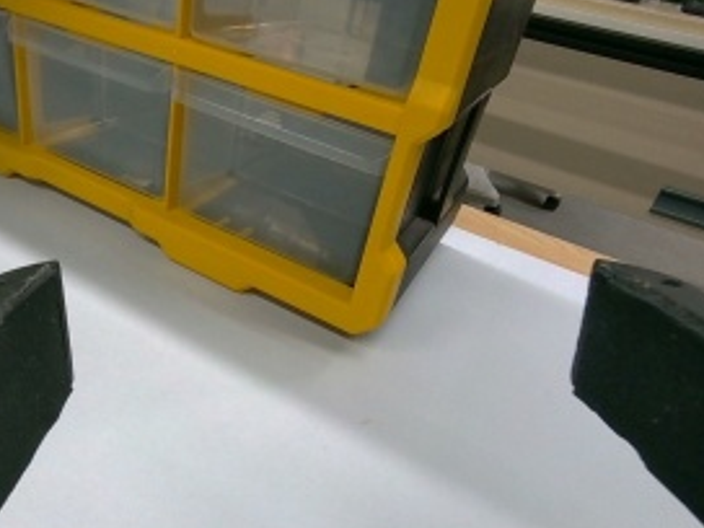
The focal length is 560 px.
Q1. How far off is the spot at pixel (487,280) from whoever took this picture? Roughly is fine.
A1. ~0.37 meters.

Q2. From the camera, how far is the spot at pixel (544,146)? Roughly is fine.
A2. ~1.36 meters.

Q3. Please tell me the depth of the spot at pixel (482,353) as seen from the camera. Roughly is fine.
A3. ~0.30 meters.

